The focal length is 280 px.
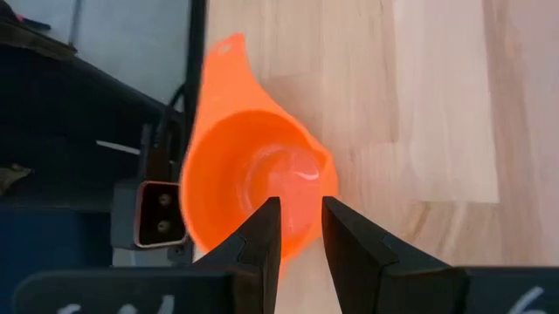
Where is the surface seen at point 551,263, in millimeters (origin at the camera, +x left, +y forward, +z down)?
(-128, 131, 49)

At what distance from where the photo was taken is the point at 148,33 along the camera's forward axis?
5.147 feet

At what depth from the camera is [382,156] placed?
0.169m

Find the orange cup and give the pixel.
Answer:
(252,179)

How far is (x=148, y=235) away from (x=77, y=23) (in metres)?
2.342

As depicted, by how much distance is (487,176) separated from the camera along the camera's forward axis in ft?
0.476

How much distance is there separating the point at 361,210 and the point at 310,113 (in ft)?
0.234

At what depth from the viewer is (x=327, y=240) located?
9.8 cm

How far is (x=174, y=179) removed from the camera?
0.212m

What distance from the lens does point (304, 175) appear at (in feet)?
0.590

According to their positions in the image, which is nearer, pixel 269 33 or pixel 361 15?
pixel 361 15

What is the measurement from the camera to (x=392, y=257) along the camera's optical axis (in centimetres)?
6.2

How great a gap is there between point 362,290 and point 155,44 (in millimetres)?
1732

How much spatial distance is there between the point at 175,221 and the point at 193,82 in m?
0.118

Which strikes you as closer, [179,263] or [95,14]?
[179,263]

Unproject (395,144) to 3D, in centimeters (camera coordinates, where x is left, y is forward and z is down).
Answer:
(-7.0, 16.7, -0.8)

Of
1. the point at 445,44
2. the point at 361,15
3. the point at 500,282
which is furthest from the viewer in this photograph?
the point at 361,15

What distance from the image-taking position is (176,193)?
0.204 meters
